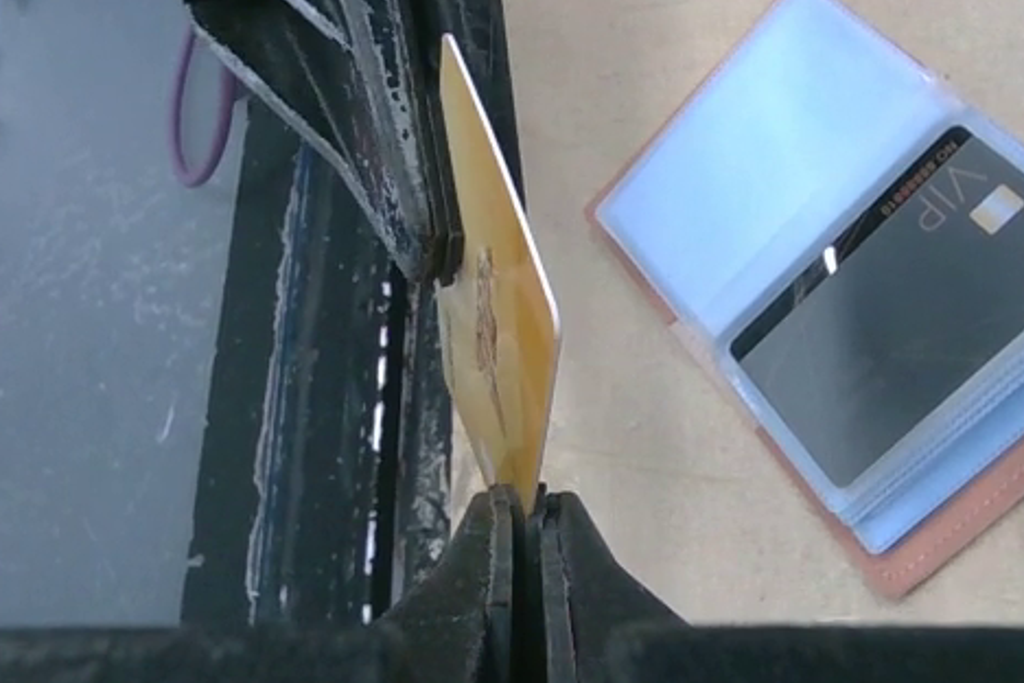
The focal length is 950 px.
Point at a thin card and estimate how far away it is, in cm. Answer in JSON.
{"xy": [968, 250], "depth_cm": 23.4}
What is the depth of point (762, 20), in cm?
28.3
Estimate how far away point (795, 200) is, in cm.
26.7
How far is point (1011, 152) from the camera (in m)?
0.234
